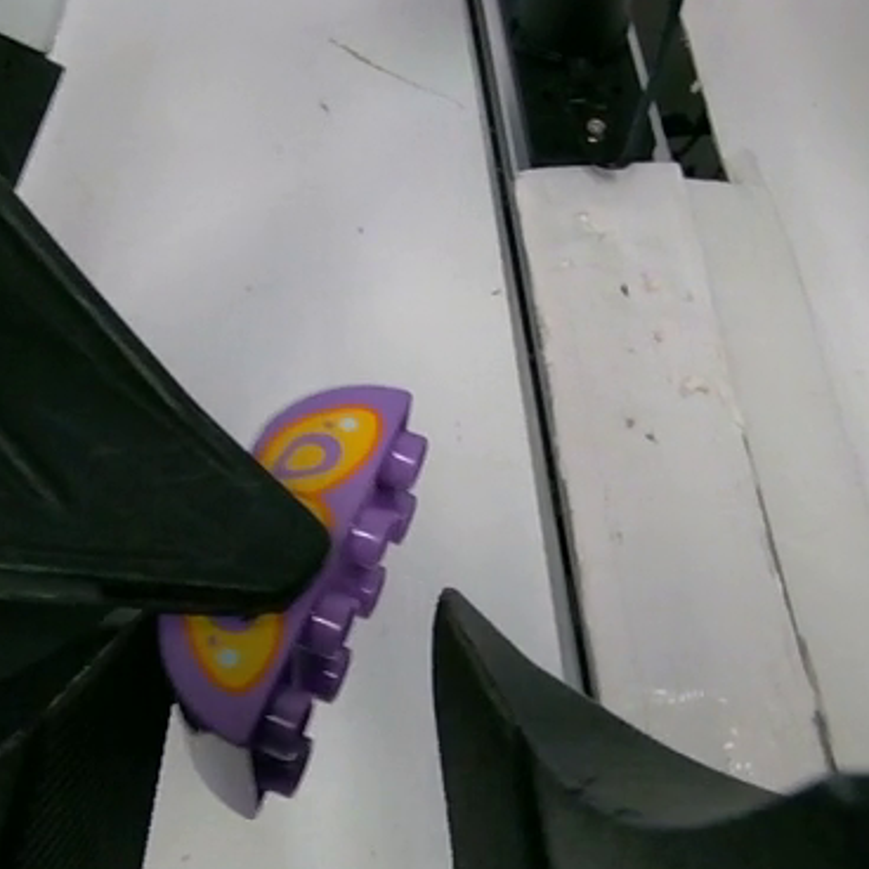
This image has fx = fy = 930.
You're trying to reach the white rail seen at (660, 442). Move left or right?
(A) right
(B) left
(A)
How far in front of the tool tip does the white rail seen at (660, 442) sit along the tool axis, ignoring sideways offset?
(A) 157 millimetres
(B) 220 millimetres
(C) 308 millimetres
(B)
